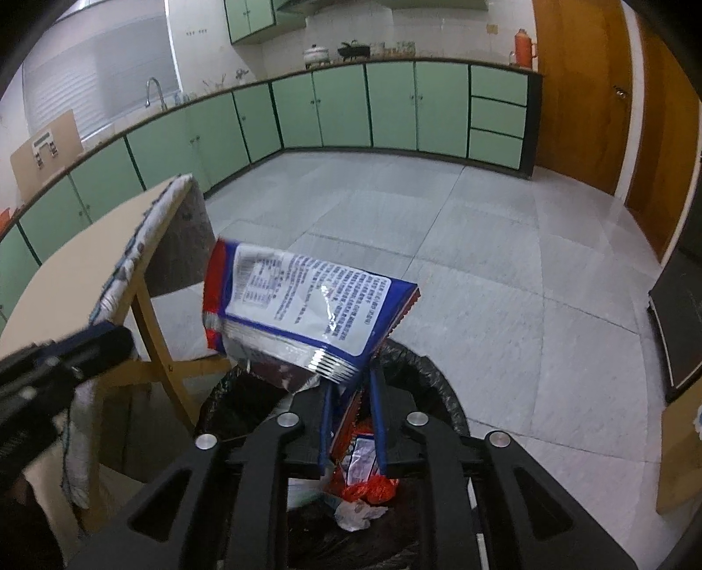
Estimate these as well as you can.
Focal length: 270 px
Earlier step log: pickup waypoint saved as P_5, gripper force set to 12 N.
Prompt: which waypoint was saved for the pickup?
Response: Waypoint P_5

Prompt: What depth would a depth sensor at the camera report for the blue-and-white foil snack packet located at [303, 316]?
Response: 0.121 m, roughly.

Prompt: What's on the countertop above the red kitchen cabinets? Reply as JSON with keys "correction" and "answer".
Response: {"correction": "the cabinets are green, not red", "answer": "pots or pans, some glassware and an orange-red flask, among other things"}

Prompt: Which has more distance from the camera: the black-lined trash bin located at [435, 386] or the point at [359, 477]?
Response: The point at [359, 477] is farther.

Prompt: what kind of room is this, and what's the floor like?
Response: It's a kitchen with a light grey tiled floor.

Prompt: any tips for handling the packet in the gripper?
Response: Keep a light but steady grip on the crinkly wrapper and open the jaws only once it's over the bin so it drops inside.

